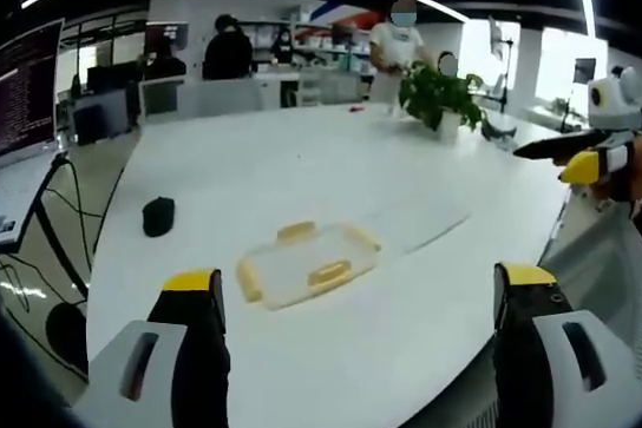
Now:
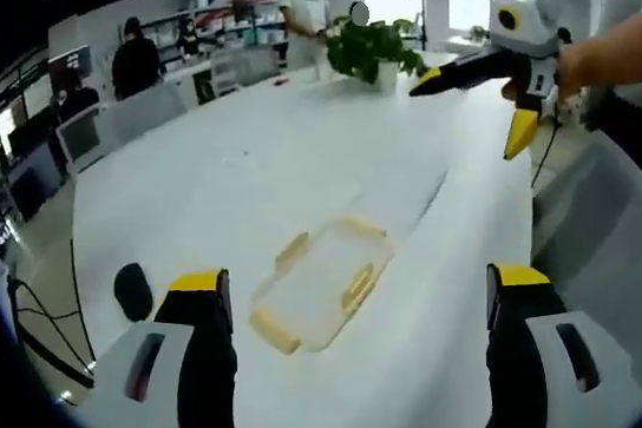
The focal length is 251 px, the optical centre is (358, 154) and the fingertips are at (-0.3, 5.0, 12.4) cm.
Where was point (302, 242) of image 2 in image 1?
[308, 228]
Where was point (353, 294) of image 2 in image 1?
[322, 277]
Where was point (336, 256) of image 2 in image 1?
[330, 249]
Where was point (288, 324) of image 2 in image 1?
[262, 280]
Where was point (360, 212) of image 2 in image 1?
[367, 226]
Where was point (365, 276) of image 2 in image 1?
[338, 267]
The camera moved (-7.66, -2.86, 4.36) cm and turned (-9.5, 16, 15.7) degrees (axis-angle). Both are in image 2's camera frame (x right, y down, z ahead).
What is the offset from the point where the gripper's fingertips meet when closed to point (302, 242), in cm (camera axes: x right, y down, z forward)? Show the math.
In image 1: (308, 228)
Lens distortion: small
Corrected for the turn = (308, 228) rotated by (9.5, -16, -15.7) degrees = (252, 210)
Parallax in x = 252 − 302 = -50 px
Pixels from centre = 252 − 358 = -106 px
Depth = (focal length × move right − pixels from centre × move ahead) ÷ parallax = (251 × (-7.66) − (-106) × 4.36) ÷ (-50) = (-1922.66 − (-462.16)) ÷ (-50) = -1460.5 ÷ (-50) = 29.2 cm
Right of the camera ≈ -7.0 cm
Down from the camera ≈ 10.9 cm
From the fingertips = (right, down, depth) − fingertips = (-7.0, 10.9, 29.2) − (-0.3, 5.0, 12.4) = (-6.7, 5.9, 16.8) cm
Between the fingers? no
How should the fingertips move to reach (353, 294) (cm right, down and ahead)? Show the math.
In image 1: (322, 277)
Lens distortion: large, but it has little effect on this depth
Corrected for the turn = (322, 277) rotated by (9.5, -16, -15.7) degrees = (282, 249)
Parallax in x = 282 − 353 = -71 px
Pixels from centre = 282 − 358 = -76 px
Depth = (focal length × move right − pixels from centre × move ahead) ÷ parallax = (251 × (-7.66) − (-76) × 4.36) ÷ (-71) = (-1922.66 − (-331.36)) ÷ (-71) = -1591.3 ÷ (-71) = 22.4 cm
Right of the camera ≈ -0.6 cm
Down from the camera ≈ 14.0 cm
From the fingertips = (right, down, depth) − fingertips = (-0.6, 14.0, 22.4) − (-0.3, 5.0, 12.4) = (-0.3, 9.0, 10.0) cm
Between the fingers? no
